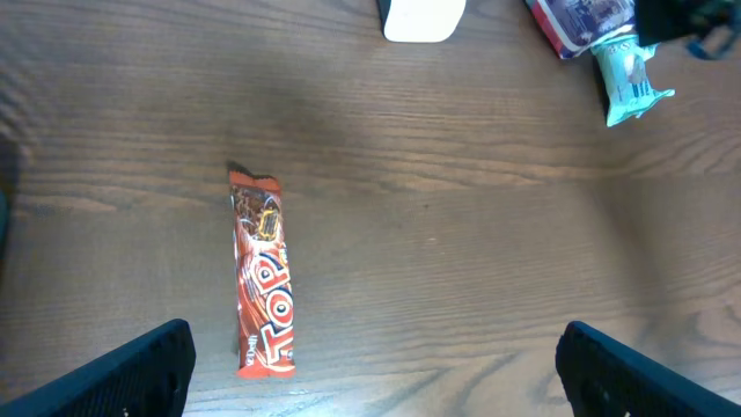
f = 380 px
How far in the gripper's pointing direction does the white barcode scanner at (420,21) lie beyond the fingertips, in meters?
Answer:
0.402 meters more.
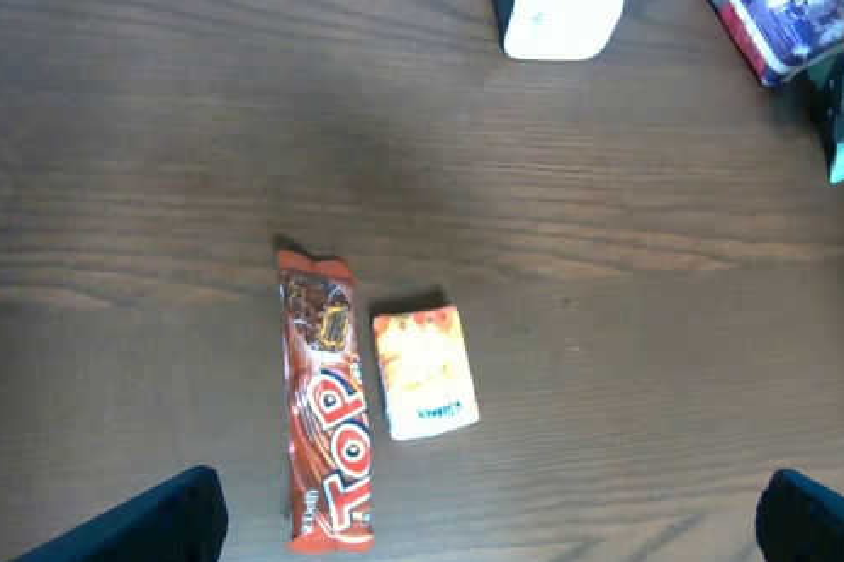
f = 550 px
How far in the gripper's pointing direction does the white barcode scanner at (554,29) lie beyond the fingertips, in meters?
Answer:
0.401 meters more.
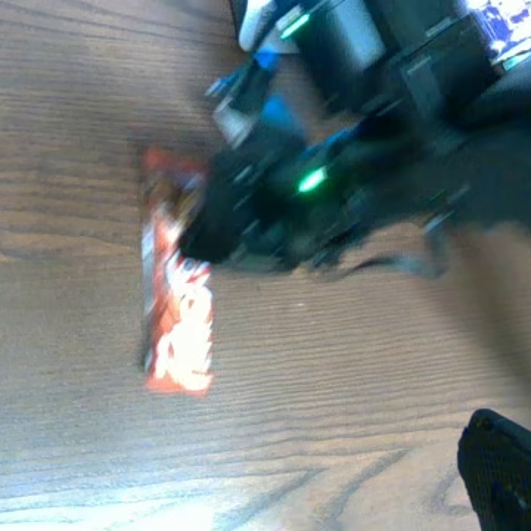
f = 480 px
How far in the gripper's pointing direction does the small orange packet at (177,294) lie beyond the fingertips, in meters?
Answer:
0.249 meters more.
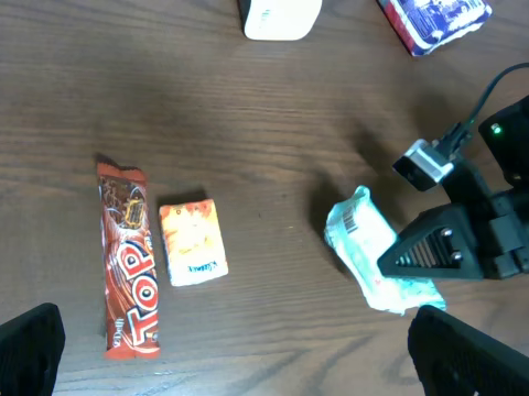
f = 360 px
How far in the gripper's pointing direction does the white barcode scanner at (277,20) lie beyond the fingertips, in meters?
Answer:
0.401 meters more.
